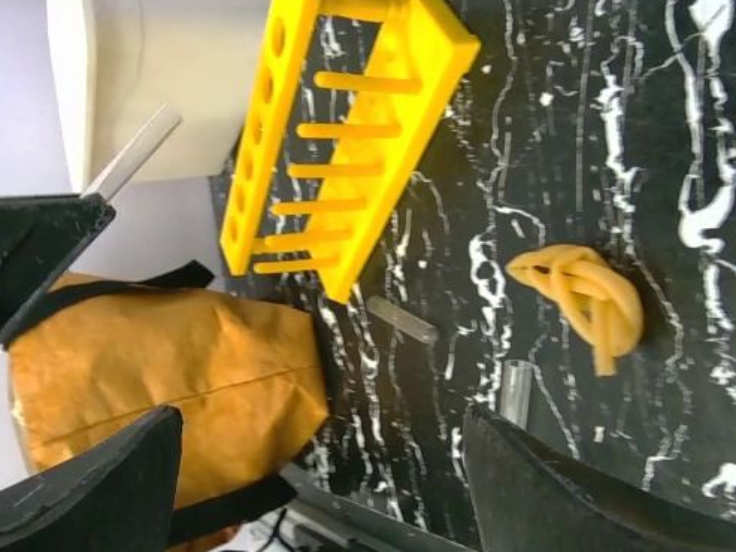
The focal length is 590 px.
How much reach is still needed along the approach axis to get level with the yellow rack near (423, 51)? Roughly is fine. 11 inches
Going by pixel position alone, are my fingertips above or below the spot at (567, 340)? below
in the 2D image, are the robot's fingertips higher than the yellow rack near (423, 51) no
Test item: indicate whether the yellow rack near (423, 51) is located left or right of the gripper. right
